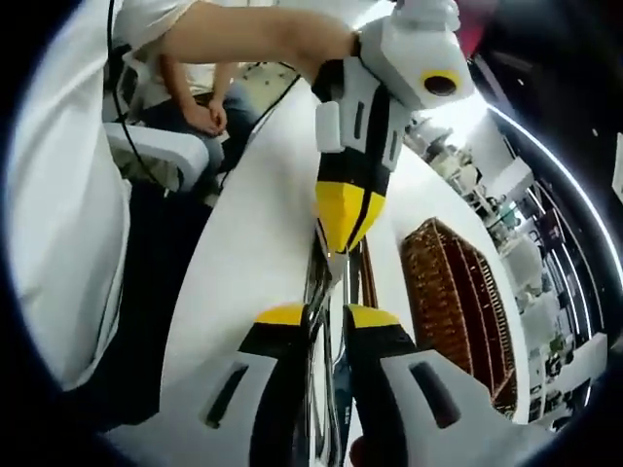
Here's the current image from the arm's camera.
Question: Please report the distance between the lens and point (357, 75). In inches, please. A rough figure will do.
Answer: 4 in

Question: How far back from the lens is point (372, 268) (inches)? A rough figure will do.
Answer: 8 in

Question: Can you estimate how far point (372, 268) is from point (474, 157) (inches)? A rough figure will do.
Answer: 198 in

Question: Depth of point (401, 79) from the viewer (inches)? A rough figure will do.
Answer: 4 in

